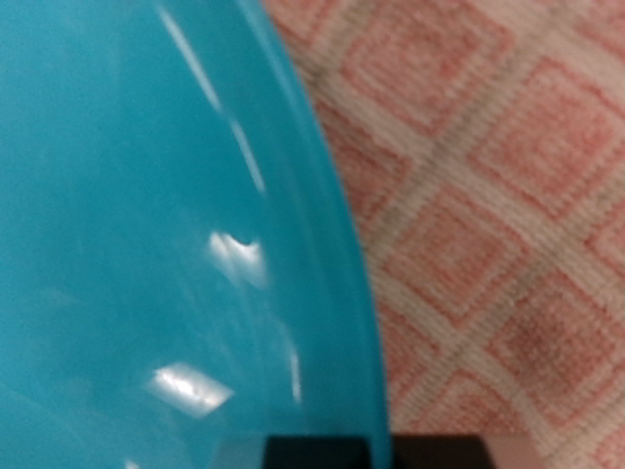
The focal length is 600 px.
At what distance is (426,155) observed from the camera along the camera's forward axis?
8.8cm

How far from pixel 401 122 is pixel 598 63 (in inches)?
1.07

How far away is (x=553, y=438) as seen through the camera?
9.0cm

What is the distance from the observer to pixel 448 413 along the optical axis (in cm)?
9.6

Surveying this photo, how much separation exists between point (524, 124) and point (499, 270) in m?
0.02

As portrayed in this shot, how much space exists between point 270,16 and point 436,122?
3.0cm

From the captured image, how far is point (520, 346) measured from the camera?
0.294 ft

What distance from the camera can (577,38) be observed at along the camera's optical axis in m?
0.08

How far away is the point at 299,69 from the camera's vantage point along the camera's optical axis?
9.1 centimetres

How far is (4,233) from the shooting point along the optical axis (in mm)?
103

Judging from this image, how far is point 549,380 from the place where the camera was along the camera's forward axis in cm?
8.8

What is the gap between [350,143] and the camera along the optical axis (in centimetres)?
9.1

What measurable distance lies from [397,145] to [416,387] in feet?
0.13

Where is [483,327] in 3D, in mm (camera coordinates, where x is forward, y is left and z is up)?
(91, -24, -14)

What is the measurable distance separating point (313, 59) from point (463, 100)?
0.91 inches

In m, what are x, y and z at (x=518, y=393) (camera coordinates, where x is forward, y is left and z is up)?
(0.091, -0.030, -0.024)

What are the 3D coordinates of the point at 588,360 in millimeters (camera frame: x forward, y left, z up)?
(86, -38, -18)

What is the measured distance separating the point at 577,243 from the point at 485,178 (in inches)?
0.61
